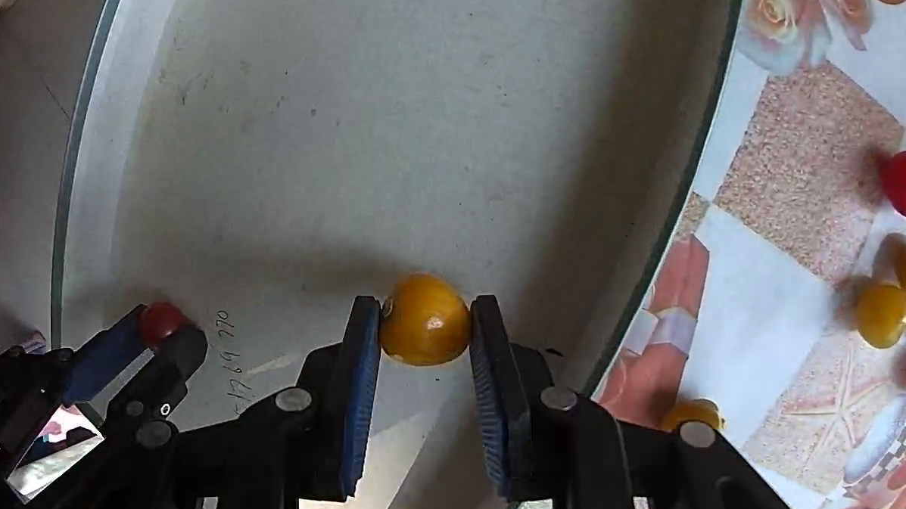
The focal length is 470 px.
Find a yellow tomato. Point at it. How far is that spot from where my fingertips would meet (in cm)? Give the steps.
Where the fingertips would meet: at (426, 323), depth ~ 12.9 cm
Yellow tomato: at (424, 320), depth ~ 10.9 cm
Ahead = object depth - fingertip depth = 10.9 - 12.9 = -2.0 cm
Right of the fingertips ~ -0.1 cm
Down from the fingertips ~ -0.7 cm
Straight-line distance = sqrt(ahead**2 + right**2 + down**2) = sqrt((-2.0)**2 + (-0.1)**2 + (-0.7)**2) = 2.1 cm
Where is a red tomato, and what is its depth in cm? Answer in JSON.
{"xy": [162, 320], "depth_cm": 16.1}
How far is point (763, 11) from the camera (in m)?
0.11
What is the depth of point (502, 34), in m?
0.14
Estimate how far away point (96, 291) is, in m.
0.19
